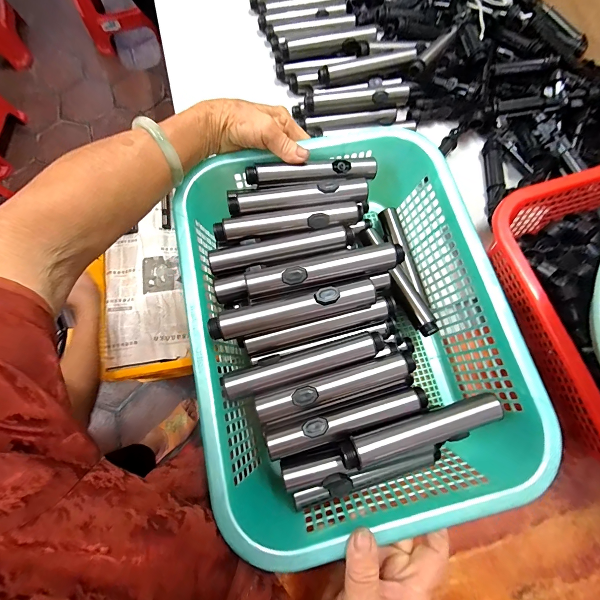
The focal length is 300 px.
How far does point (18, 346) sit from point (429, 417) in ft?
1.01

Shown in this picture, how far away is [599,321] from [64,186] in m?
0.44

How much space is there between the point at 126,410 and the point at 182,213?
92.6 centimetres

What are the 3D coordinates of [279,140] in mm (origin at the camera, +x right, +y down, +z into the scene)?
(-21, -166, 313)

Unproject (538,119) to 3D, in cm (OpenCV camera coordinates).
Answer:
(34.2, -25.9, 43.1)

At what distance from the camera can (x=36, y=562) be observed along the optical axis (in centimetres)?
15.6

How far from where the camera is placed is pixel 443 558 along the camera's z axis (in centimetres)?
22.9

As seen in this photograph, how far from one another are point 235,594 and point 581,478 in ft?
1.27

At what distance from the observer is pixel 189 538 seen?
0.21 meters

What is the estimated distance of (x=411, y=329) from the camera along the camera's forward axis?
1.253ft

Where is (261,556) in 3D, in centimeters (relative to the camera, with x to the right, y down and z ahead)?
(-3.0, 20.2, 23.6)

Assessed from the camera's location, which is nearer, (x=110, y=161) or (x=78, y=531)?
(x=78, y=531)

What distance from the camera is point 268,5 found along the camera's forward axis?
0.52m

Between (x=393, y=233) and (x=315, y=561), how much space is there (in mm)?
354

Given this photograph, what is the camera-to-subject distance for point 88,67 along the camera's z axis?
4.736ft

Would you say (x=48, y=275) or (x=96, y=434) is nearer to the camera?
(x=48, y=275)

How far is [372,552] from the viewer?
222 millimetres

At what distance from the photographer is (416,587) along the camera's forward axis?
0.712 ft

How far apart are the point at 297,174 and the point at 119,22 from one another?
1.62 metres

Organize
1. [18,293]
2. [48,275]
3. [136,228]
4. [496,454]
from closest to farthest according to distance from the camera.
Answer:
1. [18,293]
2. [48,275]
3. [496,454]
4. [136,228]

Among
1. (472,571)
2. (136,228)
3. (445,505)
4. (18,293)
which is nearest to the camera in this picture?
(18,293)

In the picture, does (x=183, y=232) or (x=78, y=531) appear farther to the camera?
(x=183, y=232)

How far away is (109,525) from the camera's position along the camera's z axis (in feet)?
0.58
